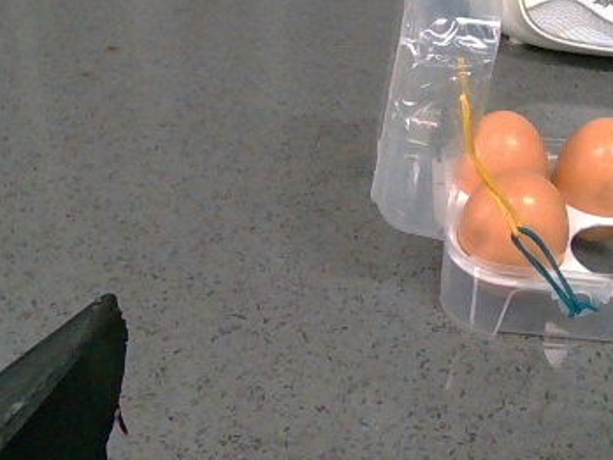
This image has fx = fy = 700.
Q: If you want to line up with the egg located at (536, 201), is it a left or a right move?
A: Right
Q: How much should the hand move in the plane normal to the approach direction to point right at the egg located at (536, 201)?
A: 65 millimetres to the right and 75 millimetres down
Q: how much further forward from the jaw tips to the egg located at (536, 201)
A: 153 millimetres
